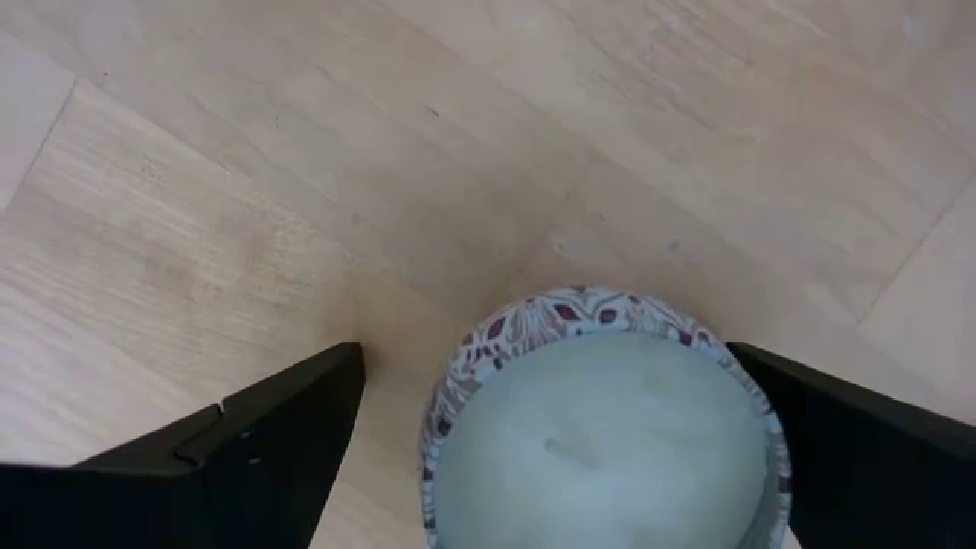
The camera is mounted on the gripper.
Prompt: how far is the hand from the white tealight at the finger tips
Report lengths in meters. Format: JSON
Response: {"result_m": 0.029}

